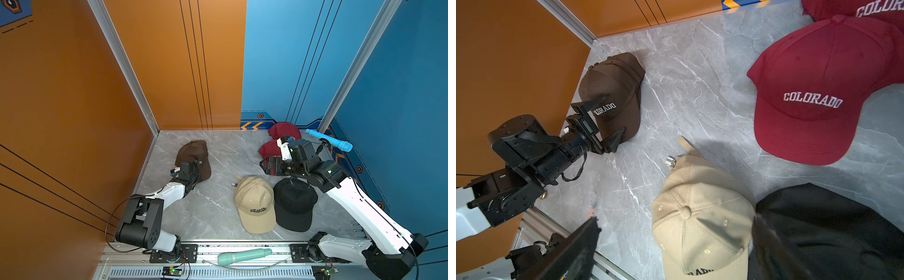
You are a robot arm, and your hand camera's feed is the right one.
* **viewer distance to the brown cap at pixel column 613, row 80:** 17in
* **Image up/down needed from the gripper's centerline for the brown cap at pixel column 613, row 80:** up
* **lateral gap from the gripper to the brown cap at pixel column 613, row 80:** 7in to the left
